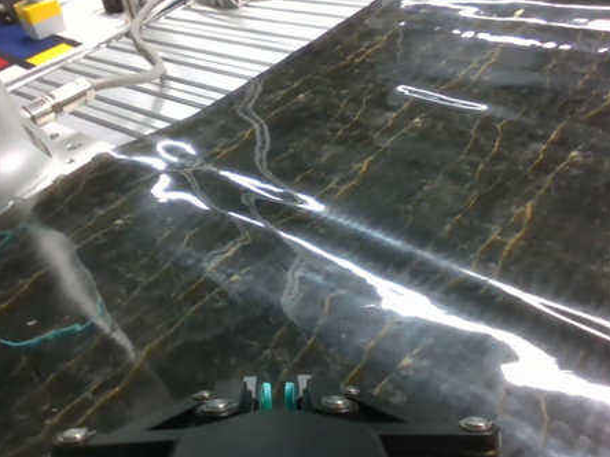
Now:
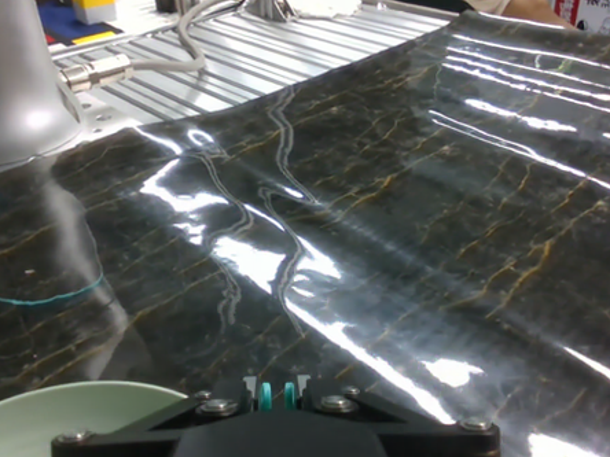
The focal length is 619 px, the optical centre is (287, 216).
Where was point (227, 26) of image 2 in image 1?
[180, 22]
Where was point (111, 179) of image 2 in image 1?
[94, 210]
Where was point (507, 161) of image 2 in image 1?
[478, 124]
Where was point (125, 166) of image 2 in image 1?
[105, 194]
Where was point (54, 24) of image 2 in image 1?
[4, 44]
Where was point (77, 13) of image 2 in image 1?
[26, 29]
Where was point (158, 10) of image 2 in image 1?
[107, 11]
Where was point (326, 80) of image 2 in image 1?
[288, 65]
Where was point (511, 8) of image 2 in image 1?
out of view
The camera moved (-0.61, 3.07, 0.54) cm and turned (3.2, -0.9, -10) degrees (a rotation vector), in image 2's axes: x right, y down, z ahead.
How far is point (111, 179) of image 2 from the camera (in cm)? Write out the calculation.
In image 1: (94, 210)
Lens distortion: small
Corrected for the turn = (94, 210) rotated by (-3.2, 0.9, 10) degrees = (106, 212)
Disparity in y = 212 - 179 = 33 px
Pixels from centre = 212 - 216 = -4 px
Depth = (focal length * move down - pixels from centre * move ahead) / disparity = (619 * 3.07 - (-4) * 0.54) / 33 = (1900.33 - (-2.16)) / 33 = 1902.49 / 33 = 57.7 cm
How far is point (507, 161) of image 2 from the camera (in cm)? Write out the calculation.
In image 1: (478, 124)
Lens distortion: small
Corrected for the turn = (478, 124) rotated by (-3.2, 0.9, 10) degrees = (498, 194)
Disparity in y = 194 - 161 = 33 px
Pixels from centre = 194 - 216 = -22 px
Depth = (focal length * move down - pixels from centre * move ahead) / disparity = (619 * 3.07 - (-22) * 0.54) / 33 = (1900.33 - (-11.88)) / 33 = 1912.21 / 33 = 57.9 cm
